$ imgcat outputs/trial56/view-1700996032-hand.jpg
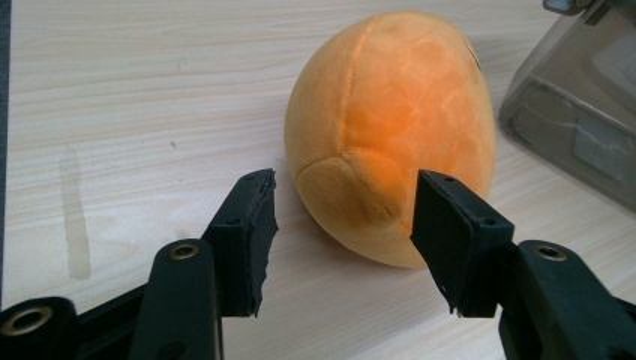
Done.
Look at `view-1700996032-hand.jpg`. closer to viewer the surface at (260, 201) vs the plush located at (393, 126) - The surface at (260, 201)
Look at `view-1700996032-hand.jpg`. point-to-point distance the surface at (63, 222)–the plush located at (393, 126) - 184 mm
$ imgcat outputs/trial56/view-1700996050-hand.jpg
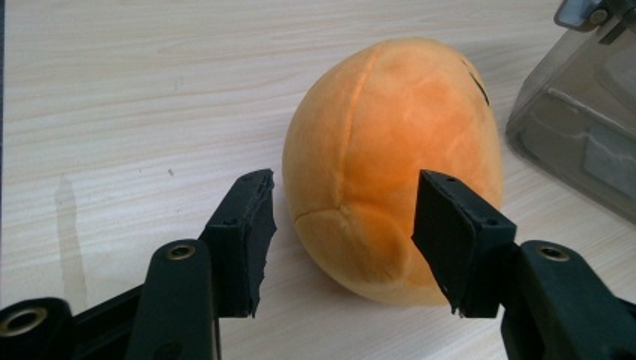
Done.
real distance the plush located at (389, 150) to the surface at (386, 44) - 64 mm
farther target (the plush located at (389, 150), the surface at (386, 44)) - The surface at (386, 44)
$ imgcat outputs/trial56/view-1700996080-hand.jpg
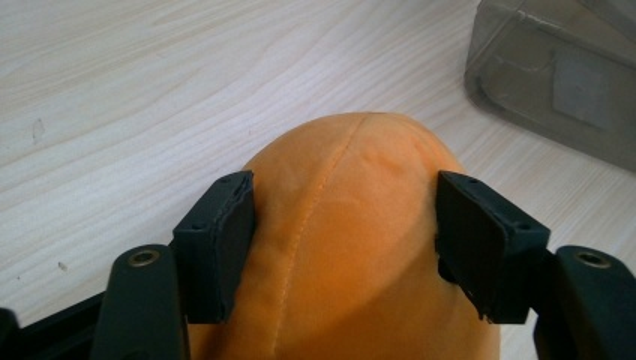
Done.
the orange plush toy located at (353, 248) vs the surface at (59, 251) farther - The surface at (59, 251)
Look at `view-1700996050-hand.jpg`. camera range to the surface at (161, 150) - 222 mm
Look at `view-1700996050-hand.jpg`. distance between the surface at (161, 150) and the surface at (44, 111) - 82 mm
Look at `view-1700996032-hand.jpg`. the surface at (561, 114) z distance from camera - 332 mm
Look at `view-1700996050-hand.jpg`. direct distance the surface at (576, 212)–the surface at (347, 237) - 253 mm
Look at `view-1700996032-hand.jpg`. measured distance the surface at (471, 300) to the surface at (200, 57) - 267 mm
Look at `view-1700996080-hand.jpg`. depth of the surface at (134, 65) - 212 mm
